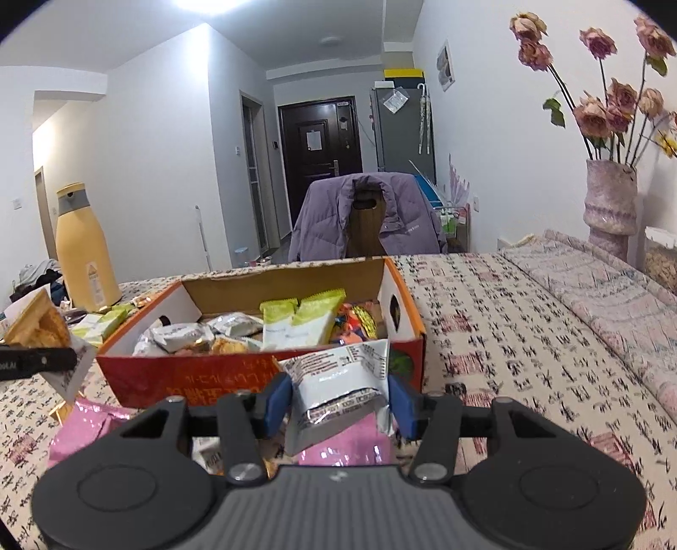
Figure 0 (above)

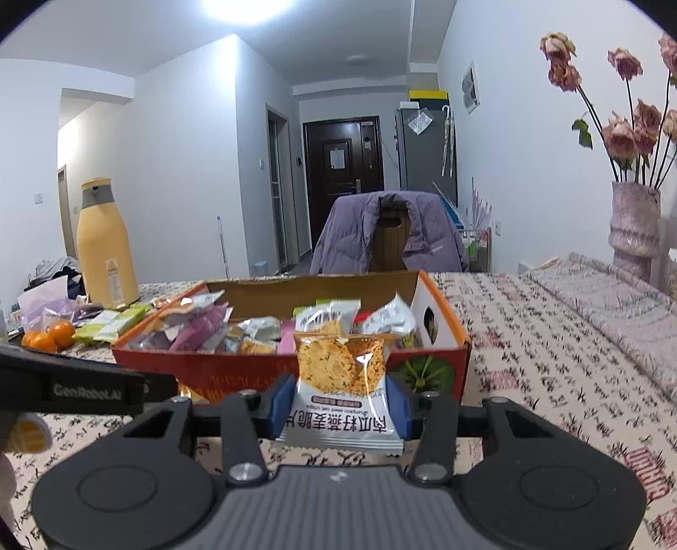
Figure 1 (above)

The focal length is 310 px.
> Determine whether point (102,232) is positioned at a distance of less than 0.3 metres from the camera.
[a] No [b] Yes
a
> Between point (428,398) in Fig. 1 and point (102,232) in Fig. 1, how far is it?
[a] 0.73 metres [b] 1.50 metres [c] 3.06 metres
a
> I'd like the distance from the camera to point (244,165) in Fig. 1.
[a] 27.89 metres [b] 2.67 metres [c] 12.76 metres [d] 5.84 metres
b
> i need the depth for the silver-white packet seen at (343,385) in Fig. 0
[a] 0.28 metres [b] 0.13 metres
b
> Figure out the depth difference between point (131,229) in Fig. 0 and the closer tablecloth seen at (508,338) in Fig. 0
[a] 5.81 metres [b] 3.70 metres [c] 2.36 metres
c
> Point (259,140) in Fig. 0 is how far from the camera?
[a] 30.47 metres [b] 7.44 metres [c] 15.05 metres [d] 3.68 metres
d
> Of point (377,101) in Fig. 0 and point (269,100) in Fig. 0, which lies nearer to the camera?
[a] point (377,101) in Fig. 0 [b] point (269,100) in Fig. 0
a
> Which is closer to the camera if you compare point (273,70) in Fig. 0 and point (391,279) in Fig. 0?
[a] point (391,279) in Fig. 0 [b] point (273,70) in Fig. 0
a
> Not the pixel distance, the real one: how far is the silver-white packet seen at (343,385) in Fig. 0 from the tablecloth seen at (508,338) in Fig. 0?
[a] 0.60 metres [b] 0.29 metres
b
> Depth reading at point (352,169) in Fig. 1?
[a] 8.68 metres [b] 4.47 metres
b
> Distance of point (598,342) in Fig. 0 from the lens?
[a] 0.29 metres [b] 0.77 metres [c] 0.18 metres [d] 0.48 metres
a
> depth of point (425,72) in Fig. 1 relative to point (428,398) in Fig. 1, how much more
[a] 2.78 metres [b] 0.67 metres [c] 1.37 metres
a
